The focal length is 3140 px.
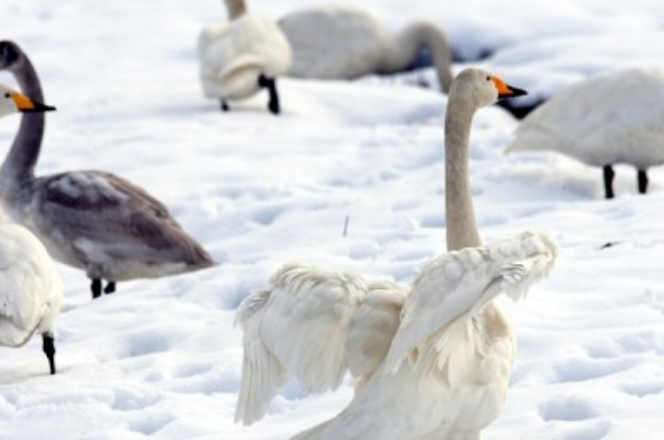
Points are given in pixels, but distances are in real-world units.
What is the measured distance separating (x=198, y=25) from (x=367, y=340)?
907 inches

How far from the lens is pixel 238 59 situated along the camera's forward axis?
2414 centimetres

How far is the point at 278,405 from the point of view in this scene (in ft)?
39.0

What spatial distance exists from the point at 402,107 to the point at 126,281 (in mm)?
6967

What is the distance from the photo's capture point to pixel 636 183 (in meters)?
19.2

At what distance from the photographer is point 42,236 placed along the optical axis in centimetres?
1717

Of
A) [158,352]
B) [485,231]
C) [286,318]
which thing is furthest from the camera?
[485,231]

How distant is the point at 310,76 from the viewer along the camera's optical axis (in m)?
29.1

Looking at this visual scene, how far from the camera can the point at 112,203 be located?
1694 centimetres

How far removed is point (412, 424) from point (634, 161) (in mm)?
9509

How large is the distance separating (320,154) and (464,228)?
37.5 ft

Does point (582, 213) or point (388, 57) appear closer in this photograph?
point (582, 213)

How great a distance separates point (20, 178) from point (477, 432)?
30.2ft

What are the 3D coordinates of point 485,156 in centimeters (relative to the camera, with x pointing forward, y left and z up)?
(2022, -99, 41)

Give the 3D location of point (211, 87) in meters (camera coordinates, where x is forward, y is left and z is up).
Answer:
(24.40, 0.94, 1.03)

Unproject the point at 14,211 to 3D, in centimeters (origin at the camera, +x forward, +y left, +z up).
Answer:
(1783, 181, 5)

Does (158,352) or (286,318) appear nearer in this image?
(286,318)

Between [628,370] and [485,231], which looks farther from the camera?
[485,231]

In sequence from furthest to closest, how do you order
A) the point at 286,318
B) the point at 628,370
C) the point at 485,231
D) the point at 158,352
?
the point at 485,231
the point at 158,352
the point at 628,370
the point at 286,318

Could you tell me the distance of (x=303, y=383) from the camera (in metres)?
8.90

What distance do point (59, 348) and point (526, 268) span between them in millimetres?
6193

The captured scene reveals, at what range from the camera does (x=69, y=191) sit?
56.3 feet

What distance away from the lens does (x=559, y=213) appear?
55.7ft
